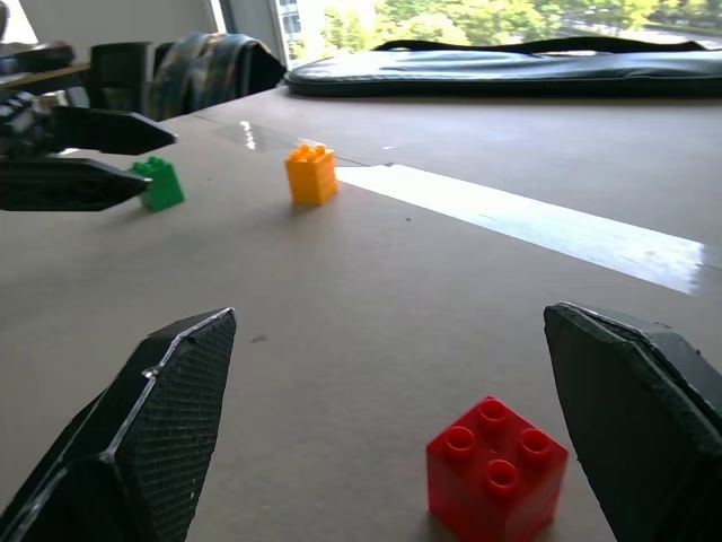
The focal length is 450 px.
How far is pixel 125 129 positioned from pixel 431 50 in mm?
718

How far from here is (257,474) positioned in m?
0.17

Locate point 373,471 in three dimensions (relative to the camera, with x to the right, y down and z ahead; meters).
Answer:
(0.008, 0.076, 0.171)

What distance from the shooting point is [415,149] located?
1.549ft

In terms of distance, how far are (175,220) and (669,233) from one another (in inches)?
14.54

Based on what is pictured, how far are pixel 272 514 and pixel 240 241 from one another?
0.22 meters

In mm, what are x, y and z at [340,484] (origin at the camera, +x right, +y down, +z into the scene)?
(-5, 80, 168)

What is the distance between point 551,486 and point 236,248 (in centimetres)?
25.8

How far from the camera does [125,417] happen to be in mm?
61

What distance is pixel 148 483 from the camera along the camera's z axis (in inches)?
2.45

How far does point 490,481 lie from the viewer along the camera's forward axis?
0.400 ft

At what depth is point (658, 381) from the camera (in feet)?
0.21

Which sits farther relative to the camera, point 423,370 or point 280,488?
point 423,370

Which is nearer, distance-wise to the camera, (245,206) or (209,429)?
(209,429)

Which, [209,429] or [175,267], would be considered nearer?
[209,429]

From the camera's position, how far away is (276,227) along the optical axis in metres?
0.35

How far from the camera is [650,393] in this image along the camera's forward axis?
6.4 cm
